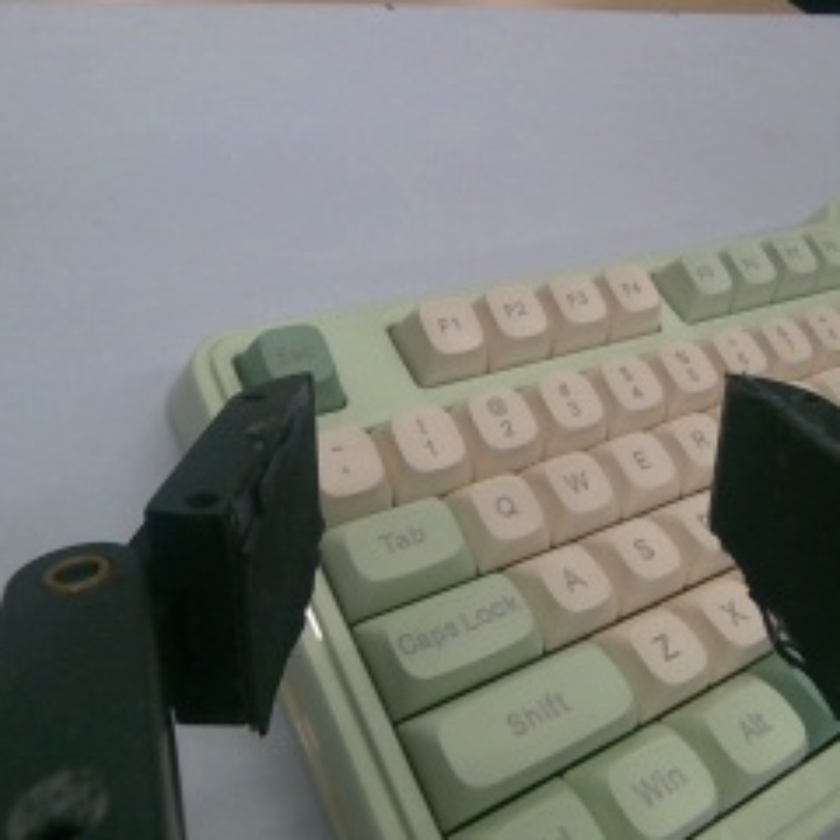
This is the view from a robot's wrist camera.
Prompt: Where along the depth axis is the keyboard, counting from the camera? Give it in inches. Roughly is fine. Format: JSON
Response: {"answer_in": 5}

